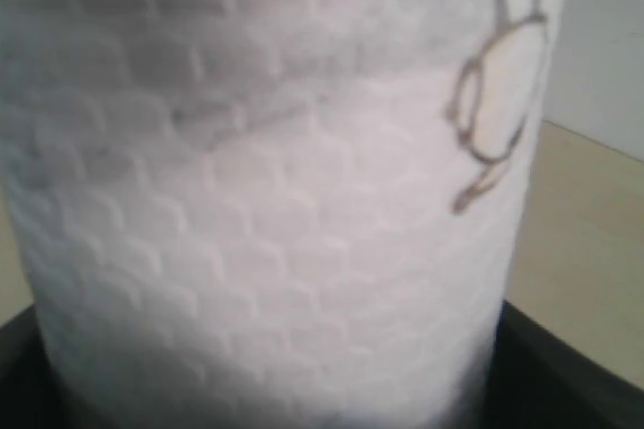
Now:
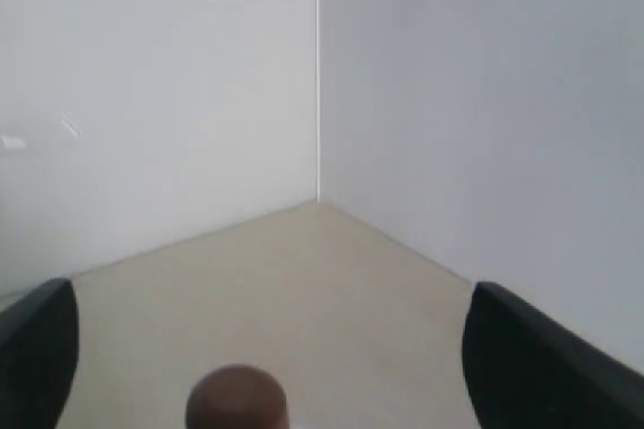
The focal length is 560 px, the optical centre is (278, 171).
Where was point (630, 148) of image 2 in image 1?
out of view
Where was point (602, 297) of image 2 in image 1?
[643, 94]
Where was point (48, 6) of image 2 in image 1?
out of view
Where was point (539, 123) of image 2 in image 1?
out of view
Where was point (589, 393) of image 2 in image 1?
on the gripper
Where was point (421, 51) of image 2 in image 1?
out of view
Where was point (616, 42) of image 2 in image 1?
out of view
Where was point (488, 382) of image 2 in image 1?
on the gripper
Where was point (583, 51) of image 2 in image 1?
out of view
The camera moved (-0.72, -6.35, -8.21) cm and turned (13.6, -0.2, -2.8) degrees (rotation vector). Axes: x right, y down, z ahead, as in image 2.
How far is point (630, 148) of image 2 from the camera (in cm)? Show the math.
In image 1: out of view, so can't triangulate
Depth by eye: about 53.1 cm
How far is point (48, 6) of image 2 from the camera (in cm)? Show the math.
In image 1: out of view, so can't triangulate
Depth by eye: about 67.2 cm
